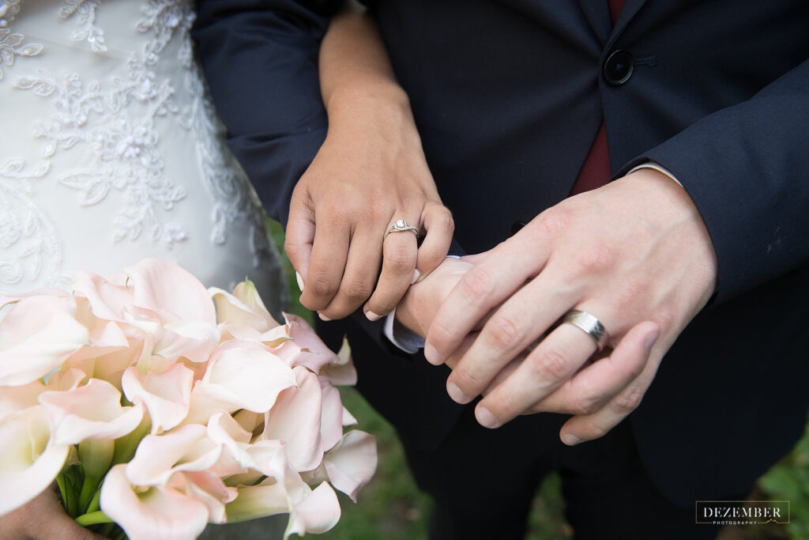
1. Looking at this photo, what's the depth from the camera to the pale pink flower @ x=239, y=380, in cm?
~37.1 centimeters
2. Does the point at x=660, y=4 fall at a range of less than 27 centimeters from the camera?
nope
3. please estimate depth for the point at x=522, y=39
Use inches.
~20.0 inches
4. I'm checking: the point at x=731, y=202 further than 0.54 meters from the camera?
nope
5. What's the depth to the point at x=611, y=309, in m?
~0.385 meters
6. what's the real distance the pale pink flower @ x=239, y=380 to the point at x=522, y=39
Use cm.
~30.4 centimeters
